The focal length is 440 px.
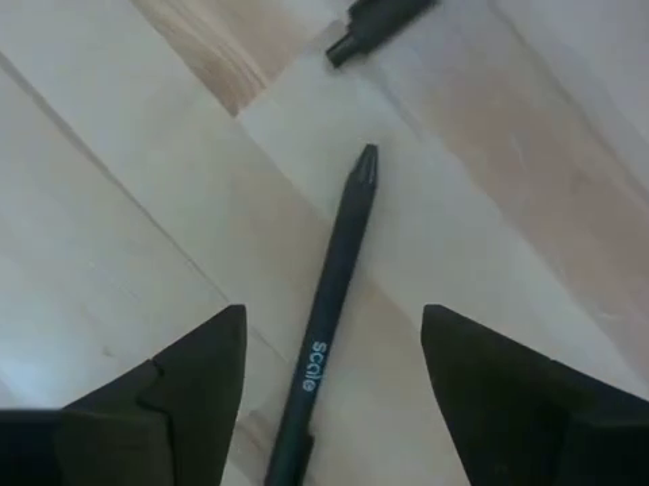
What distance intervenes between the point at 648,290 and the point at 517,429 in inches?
4.00

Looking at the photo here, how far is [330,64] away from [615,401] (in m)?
0.112

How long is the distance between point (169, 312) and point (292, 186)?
2.48 inches

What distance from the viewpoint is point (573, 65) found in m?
0.132

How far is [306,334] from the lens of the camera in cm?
14.9

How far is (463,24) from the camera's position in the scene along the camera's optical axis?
0.131 m

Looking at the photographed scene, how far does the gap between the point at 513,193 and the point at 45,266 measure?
0.162 metres

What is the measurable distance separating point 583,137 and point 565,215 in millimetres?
24

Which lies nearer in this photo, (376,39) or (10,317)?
(376,39)

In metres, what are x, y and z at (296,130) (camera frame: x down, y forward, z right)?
(-0.036, 0.139, -0.009)

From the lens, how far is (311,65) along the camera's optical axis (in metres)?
0.135

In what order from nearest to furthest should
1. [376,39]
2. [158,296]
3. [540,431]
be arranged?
[540,431], [376,39], [158,296]

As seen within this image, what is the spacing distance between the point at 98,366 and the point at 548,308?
0.523 ft

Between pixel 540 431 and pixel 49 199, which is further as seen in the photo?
pixel 49 199

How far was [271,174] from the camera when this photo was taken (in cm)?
14.2

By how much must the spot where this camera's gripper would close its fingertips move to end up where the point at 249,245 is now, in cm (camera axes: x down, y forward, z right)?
(-1.9, 3.8, -2.9)

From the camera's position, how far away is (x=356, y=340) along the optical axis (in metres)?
0.151

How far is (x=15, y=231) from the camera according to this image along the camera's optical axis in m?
0.151

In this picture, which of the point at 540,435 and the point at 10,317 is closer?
the point at 540,435

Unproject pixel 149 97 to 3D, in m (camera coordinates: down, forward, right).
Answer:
(-0.047, 0.139, -0.057)

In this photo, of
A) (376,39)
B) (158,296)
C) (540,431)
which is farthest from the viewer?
(158,296)

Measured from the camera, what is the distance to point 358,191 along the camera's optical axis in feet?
0.446

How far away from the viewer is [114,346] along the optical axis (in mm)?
157

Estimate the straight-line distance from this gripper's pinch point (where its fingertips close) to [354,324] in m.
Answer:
0.042

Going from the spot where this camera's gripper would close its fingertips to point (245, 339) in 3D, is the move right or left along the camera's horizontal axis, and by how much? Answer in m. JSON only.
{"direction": "left", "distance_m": 0.022}

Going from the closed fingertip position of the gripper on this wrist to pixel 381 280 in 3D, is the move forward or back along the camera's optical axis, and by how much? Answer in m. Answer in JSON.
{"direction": "forward", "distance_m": 0.038}

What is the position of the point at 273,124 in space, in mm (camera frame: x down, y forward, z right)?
(-38, 139, -16)
